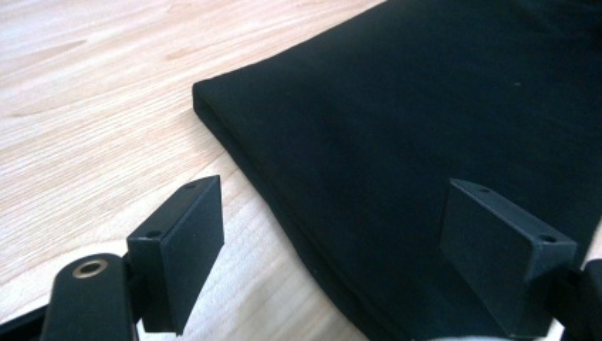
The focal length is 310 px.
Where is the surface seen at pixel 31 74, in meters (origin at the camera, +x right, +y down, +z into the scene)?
(-0.168, -0.060, 0.192)

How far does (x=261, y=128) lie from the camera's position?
158 mm

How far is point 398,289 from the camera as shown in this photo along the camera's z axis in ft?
0.32

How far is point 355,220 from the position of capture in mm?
133

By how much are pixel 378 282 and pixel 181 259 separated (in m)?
0.06

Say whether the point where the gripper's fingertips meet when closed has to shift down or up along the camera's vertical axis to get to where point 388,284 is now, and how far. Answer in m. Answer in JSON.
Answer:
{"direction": "down", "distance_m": 0.029}

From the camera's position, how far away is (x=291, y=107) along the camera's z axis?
0.17 metres

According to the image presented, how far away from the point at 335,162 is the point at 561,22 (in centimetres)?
23.7

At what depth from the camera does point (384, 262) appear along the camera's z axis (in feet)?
0.34

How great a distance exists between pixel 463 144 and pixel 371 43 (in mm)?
98

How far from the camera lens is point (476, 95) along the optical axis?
189mm

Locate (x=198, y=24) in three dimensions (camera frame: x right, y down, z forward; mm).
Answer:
(-78, -110, 232)

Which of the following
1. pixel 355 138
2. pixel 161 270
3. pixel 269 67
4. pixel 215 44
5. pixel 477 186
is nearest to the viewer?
pixel 161 270

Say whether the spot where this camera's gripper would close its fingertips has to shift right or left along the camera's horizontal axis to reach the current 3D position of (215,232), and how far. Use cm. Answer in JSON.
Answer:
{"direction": "left", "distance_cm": 3.5}

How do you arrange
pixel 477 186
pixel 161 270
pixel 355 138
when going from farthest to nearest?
pixel 355 138 > pixel 477 186 > pixel 161 270

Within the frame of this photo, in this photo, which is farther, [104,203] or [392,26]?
[392,26]

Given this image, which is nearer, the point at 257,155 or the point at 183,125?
the point at 257,155

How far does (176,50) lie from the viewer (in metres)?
0.21

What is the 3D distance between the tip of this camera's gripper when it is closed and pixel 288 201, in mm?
27

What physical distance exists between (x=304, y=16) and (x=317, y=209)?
0.18 metres

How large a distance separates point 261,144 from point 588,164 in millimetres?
169

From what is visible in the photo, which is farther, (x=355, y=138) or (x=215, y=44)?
(x=215, y=44)

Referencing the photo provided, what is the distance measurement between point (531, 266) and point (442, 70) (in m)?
0.17

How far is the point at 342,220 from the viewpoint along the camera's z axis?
13.2 cm

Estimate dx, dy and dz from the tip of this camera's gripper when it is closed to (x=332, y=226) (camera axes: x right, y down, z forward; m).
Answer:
(0.004, 0.016, 0.017)

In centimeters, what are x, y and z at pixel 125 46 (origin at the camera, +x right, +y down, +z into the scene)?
(-12.2, -8.7, 21.3)

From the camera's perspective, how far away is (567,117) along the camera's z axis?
0.593 feet
